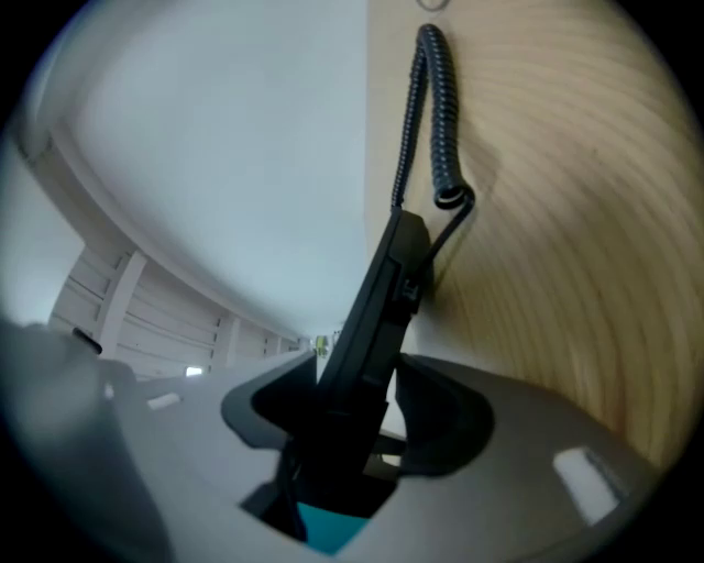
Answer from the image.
1. Seen from the camera, which is farther off, point x=275, y=328 or point x=286, y=256? Answer in a sentence.
My answer is point x=275, y=328.
2. depth from camera for point x=201, y=280
Round it. Answer in a sentence.
The depth is 1.41m.
3. For this image, determine the depth of point x=352, y=321. Round it. Answer in a sentence.
That's 0.10m.
